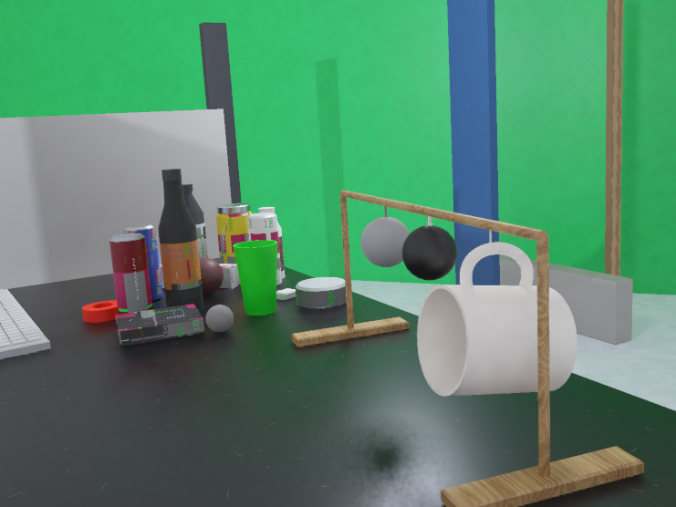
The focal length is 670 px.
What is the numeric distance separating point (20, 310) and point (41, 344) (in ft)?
0.731

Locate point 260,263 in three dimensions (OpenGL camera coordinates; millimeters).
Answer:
(-118, -15, -1026)

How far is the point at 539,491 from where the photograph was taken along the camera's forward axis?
19.39 inches

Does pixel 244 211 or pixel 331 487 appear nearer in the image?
pixel 331 487

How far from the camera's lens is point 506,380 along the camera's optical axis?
524 millimetres

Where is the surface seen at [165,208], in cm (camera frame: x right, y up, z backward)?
(-27.5, 7.2, -107.1)

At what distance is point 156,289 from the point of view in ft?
3.852

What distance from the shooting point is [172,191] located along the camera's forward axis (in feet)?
3.497

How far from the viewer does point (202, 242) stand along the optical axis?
4.304 ft

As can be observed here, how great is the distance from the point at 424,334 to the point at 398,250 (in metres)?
0.164

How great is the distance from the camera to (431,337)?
0.587m

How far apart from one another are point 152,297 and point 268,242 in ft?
0.817

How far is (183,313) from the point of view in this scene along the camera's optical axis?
1.001 meters

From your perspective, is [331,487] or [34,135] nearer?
[331,487]

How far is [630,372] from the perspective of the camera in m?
2.402

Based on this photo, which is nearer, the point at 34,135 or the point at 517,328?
the point at 517,328

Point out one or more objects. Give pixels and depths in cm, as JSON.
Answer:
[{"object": "cup", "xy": [257, 275], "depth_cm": 103.1}, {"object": "box", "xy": [159, 325], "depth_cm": 94.6}, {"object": "bottle", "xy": [179, 246], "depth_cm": 106.8}, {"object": "can", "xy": [321, 293], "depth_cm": 105.2}]

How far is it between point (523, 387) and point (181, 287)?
675 mm
